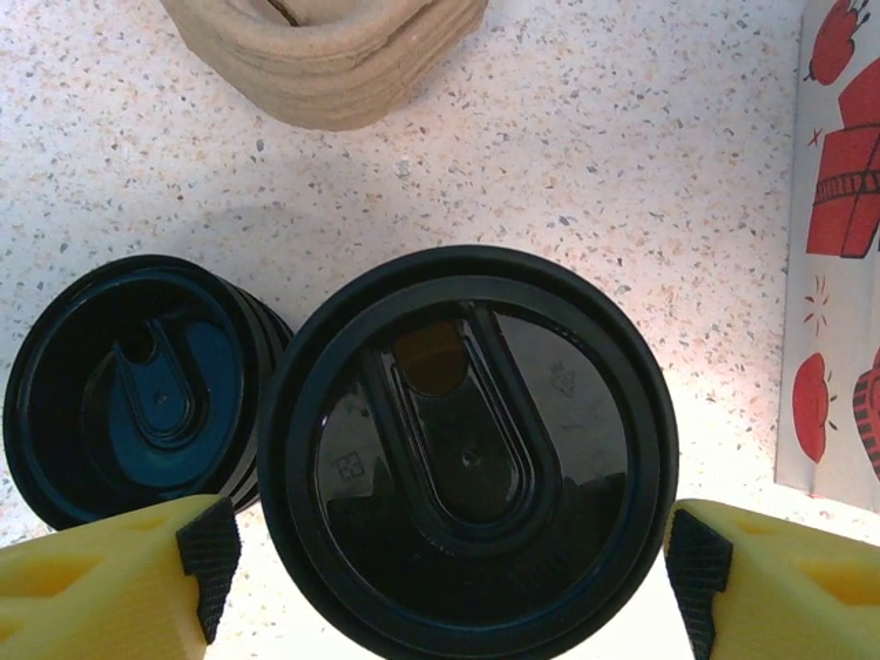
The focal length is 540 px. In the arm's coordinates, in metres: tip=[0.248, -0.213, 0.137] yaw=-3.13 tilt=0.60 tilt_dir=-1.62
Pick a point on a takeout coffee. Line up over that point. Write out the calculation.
Takeout coffee: at (468, 454)
Spot straight below the gripper: (444, 509)
Error right in the picture ~ 0.005 m
Error up in the picture ~ 0.011 m
Picture right, in the arm's axes = (cos(yaw), sin(yaw)) = (cos(-3.13), sin(-3.13)) = (-1.000, -0.012)
Picture up, in the arm's axes = (-sin(yaw), cos(yaw)) = (0.012, -1.000)
Move = error right * picture right + error up * picture up = 0.005 * (-1.000, -0.012) + 0.011 * (0.012, -1.000) = (-0.005, -0.011) m
New position = tip + move = (0.248, -0.213) + (-0.005, -0.011) = (0.243, -0.224) m
Length of the move = sqrt((-0.005)**2 + (-0.011)**2) = 0.012 m
Lined up before the move (within 0.02 m)? 0.012 < 0.02, so yes
